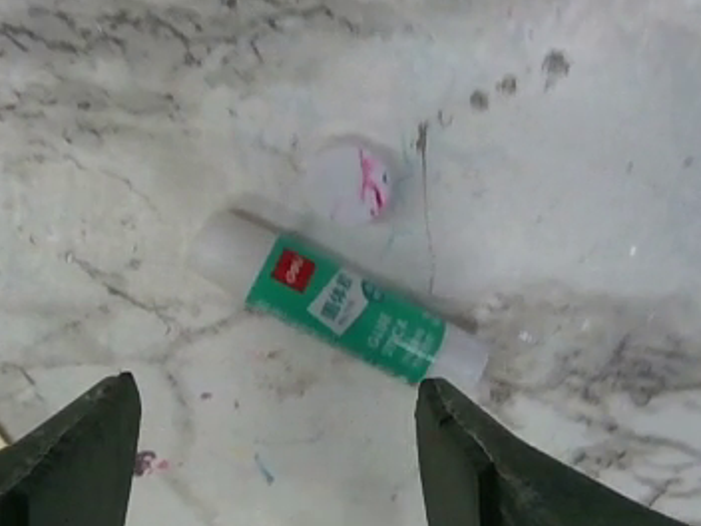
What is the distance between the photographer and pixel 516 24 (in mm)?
187

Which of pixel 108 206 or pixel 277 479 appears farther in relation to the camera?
pixel 277 479

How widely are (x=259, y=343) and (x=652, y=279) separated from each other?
0.10 metres

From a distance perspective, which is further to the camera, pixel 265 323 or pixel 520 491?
pixel 265 323

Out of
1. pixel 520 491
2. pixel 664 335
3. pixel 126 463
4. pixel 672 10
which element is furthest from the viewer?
pixel 664 335

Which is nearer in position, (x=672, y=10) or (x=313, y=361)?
(x=672, y=10)

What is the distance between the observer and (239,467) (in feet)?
0.73

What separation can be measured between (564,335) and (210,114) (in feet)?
0.35

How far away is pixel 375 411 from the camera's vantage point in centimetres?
21.7

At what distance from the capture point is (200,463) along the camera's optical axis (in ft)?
0.73

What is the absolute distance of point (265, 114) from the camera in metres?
0.20

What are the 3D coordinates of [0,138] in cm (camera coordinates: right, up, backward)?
(-9.1, 3.2, -19.8)

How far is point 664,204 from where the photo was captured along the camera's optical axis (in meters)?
0.20

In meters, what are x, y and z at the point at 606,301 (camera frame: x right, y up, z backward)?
(0.066, -0.010, -0.206)

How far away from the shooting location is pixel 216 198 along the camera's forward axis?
20.1 cm

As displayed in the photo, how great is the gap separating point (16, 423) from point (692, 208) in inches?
7.63

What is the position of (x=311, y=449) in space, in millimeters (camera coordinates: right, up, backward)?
(-11, -53, -221)

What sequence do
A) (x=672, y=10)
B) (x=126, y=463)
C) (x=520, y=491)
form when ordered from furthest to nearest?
(x=672, y=10) > (x=126, y=463) > (x=520, y=491)

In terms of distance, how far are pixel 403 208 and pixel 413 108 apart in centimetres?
2.5

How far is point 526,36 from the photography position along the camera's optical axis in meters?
0.19

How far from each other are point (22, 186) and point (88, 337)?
0.147 feet

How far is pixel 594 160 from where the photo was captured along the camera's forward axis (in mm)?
196

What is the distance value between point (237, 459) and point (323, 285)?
0.06 m
